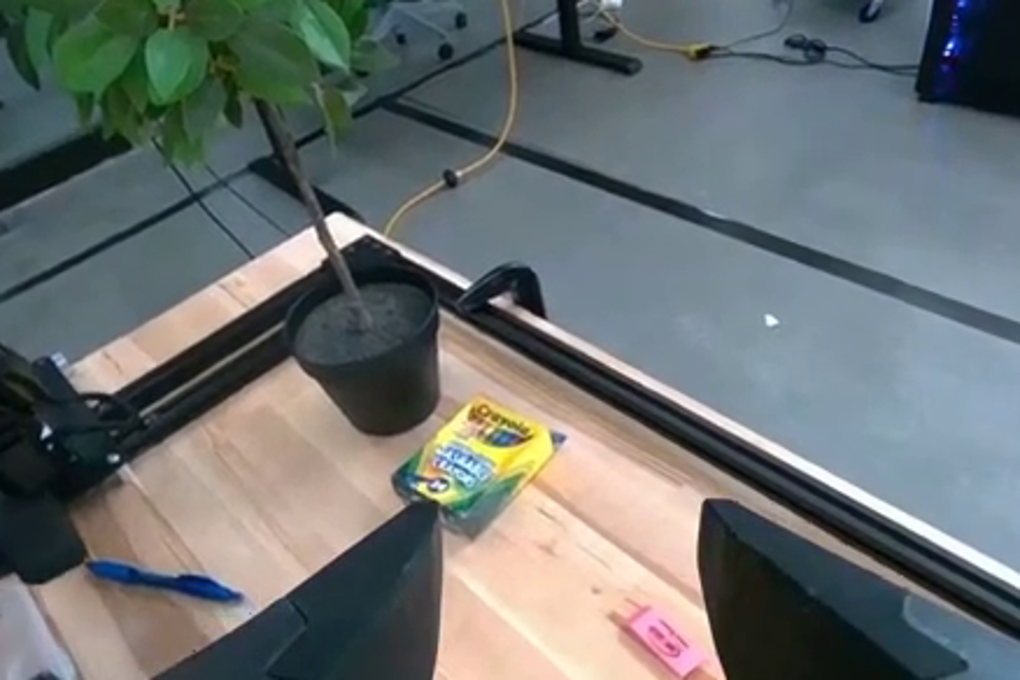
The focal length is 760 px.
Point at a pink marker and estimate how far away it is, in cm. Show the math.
Location: (650, 629)
Endpoints: (635, 614), (695, 670)
Size in pixels = √((695 − 635)² + (670 − 614)²) = 82 px
Physical size ≈ 4.8 cm
Distance from the camera = focal length × physical size ÷ size in pixels = 760 × 4.8 ÷ 82 = 44.5 cm
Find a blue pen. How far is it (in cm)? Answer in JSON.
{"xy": [196, 585], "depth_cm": 54.3}
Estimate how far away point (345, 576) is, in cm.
7.9
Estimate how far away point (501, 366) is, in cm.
66.5
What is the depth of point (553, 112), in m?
2.991
